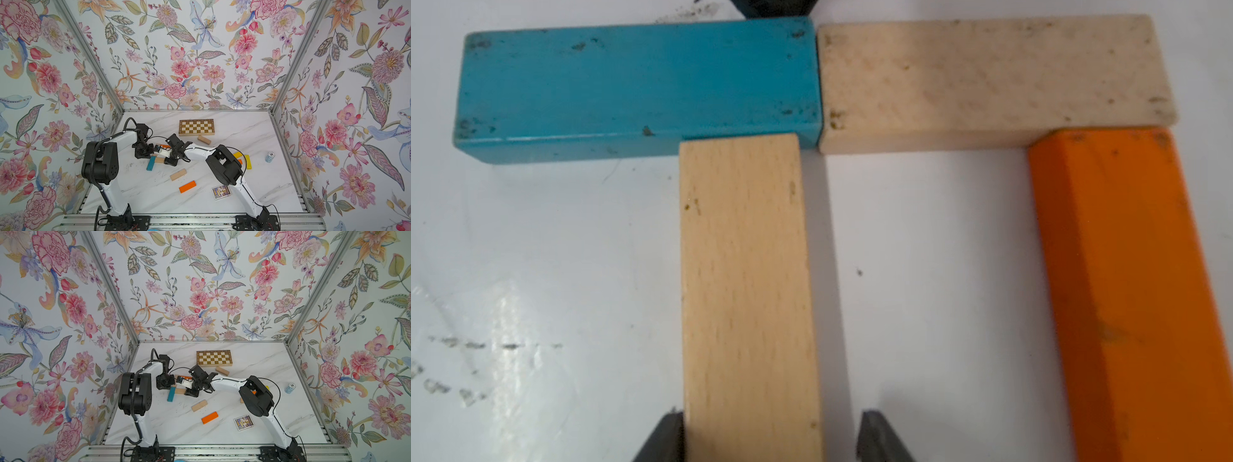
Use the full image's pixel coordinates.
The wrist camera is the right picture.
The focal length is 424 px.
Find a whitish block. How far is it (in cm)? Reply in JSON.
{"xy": [990, 84], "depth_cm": 10.7}
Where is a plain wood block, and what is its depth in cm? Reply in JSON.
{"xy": [751, 348], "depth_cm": 9.2}
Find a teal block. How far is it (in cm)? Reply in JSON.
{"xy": [637, 90], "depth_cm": 10.4}
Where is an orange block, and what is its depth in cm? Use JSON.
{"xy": [1148, 348], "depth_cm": 9.3}
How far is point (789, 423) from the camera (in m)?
0.09
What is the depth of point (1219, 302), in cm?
10.9
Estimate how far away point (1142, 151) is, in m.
0.10
